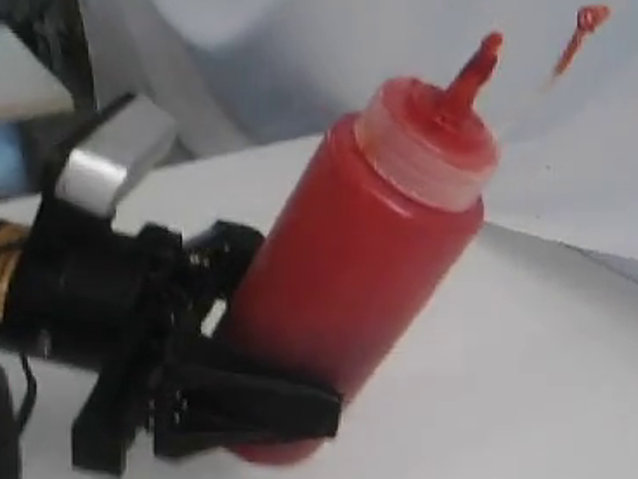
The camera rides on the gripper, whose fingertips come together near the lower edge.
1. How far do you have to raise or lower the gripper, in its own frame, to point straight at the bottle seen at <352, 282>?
0.05 meters down
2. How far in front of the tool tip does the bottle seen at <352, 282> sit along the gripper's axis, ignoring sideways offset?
0.18 meters
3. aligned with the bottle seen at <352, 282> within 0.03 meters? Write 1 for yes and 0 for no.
0
